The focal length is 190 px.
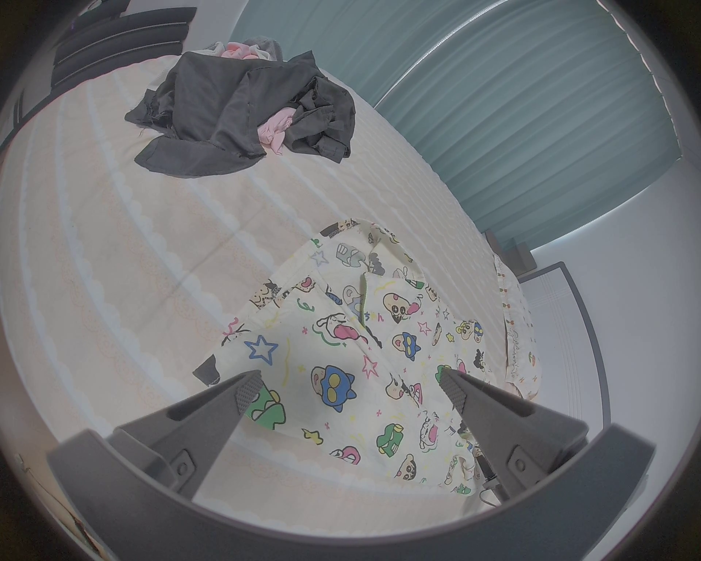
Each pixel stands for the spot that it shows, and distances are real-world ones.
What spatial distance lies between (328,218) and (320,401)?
0.244m

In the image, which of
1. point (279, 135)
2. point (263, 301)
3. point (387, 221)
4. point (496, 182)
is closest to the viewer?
point (263, 301)

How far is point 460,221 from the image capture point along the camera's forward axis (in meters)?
0.815

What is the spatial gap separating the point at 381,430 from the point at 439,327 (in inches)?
8.91

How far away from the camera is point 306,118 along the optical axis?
28.2cm

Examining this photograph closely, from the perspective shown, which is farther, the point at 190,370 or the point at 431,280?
the point at 431,280

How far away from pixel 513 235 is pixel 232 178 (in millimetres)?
1907

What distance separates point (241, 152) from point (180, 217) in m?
0.133

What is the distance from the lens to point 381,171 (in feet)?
1.571

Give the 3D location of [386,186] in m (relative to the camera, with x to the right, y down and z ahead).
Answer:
(0.095, -0.240, 0.451)

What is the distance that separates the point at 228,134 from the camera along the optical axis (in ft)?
0.609

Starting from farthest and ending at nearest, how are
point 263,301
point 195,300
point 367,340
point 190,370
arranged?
point 367,340
point 263,301
point 195,300
point 190,370

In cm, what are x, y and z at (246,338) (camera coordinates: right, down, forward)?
(-8.5, 4.8, 14.1)

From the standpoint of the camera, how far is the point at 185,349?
0.124 meters

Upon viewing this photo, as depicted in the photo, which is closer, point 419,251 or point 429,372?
point 429,372

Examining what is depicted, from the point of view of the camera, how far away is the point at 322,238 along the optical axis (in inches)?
10.09

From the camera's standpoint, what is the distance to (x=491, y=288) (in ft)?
2.406

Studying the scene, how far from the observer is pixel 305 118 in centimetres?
28.2

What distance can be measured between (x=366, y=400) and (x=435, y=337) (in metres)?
0.202

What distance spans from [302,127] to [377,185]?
0.709 feet

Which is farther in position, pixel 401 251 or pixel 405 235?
pixel 405 235

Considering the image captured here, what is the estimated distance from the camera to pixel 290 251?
22.4cm

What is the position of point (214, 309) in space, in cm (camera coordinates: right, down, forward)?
(-12.5, 2.7, 15.2)
